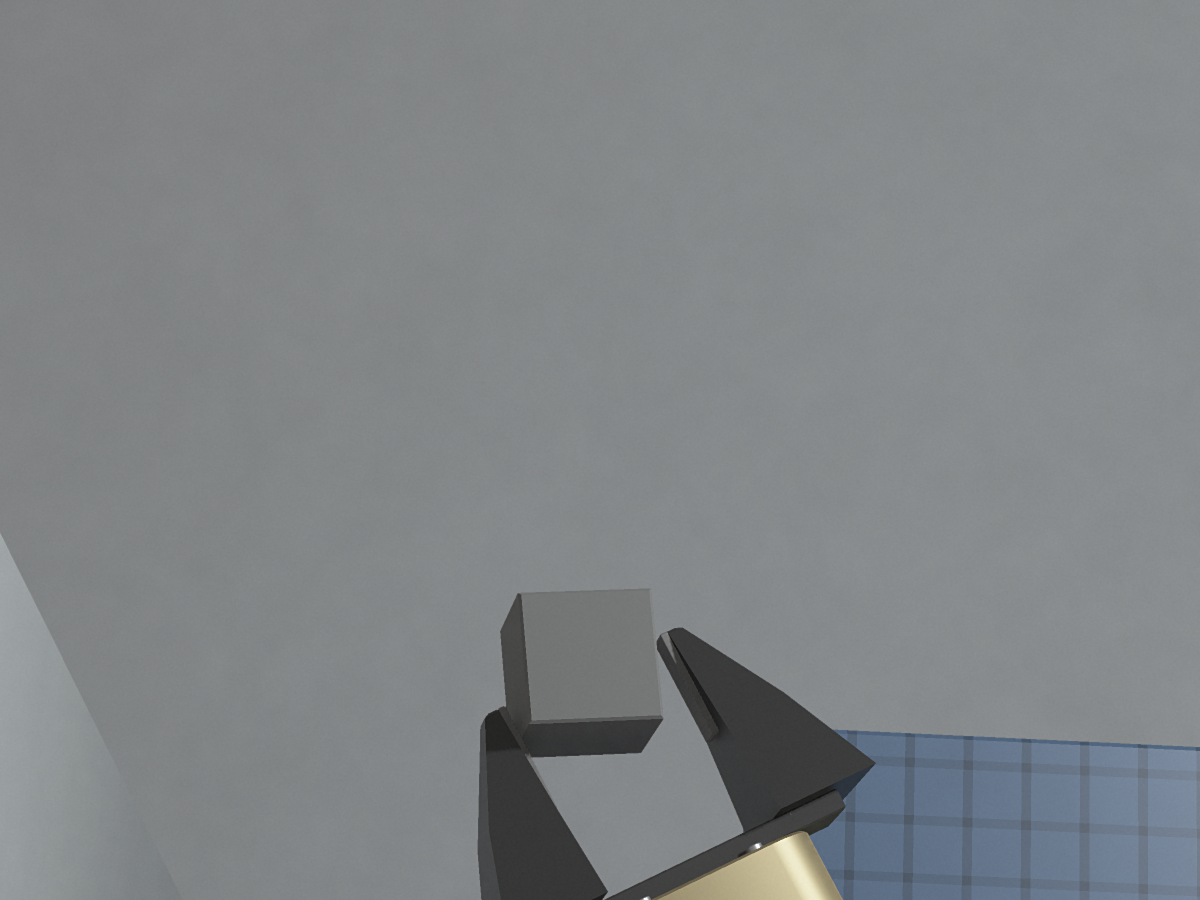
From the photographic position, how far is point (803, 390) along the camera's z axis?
2.210 m

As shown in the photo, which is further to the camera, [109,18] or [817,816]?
[109,18]

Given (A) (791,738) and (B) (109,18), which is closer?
(A) (791,738)

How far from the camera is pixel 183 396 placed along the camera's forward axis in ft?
7.220

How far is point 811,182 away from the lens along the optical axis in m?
2.252

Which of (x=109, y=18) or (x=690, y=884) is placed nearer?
(x=690, y=884)

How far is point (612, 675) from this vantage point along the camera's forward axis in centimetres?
95.0

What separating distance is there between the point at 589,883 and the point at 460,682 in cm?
122.4

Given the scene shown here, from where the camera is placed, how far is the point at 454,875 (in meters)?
2.114

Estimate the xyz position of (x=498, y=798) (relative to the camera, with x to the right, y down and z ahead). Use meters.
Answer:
(-0.027, 0.092, 0.942)

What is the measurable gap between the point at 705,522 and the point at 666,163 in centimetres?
23.8

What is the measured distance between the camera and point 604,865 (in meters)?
2.118

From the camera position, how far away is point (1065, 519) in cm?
218.9

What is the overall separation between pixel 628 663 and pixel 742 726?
0.116 ft

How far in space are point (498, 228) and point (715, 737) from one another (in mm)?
1291

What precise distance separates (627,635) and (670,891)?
7.0 centimetres

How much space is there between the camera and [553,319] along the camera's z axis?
7.287ft

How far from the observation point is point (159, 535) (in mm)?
2173

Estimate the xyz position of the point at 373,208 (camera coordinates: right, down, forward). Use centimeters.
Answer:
(-14.2, -15.2, 224.1)

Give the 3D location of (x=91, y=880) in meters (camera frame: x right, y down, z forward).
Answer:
(-0.208, 0.176, 1.456)

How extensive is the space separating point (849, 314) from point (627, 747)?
4.172 feet
